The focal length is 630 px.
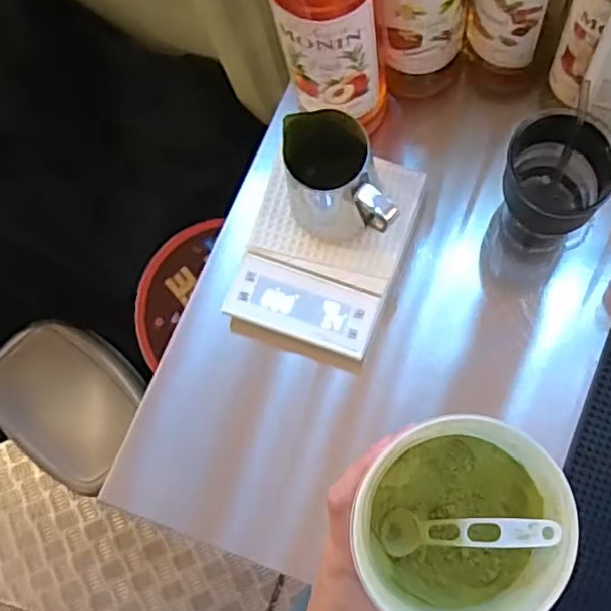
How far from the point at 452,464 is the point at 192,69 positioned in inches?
34.00

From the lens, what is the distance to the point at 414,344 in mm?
1297

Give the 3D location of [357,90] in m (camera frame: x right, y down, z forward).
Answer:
(0.051, -0.174, 0.547)

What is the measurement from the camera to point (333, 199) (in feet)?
1.696

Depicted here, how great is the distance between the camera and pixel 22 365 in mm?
1080

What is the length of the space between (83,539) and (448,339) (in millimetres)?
854

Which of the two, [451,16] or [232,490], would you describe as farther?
[232,490]

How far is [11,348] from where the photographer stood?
107.7cm

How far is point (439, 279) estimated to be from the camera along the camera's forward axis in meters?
1.301

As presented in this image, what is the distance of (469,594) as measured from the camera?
0.411m

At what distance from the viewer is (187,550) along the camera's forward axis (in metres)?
1.301

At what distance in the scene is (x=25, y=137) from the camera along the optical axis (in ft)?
2.875

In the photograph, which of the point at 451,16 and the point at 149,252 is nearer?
the point at 451,16

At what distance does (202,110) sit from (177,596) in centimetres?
92.4

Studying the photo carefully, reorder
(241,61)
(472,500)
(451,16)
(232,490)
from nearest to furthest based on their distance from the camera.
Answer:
1. (472,500)
2. (451,16)
3. (241,61)
4. (232,490)

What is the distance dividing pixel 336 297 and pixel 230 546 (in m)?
0.901

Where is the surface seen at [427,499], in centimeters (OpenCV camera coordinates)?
(9.4, 14.7, 44.9)

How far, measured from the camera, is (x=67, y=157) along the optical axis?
2.943 ft

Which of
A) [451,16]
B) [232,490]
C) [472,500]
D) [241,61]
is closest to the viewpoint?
[472,500]

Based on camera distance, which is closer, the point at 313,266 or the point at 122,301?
the point at 313,266

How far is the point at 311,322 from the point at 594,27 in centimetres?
32.5

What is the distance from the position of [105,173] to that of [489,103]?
1.705 feet

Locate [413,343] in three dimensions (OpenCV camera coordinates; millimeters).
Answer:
(237, 87, 1295)
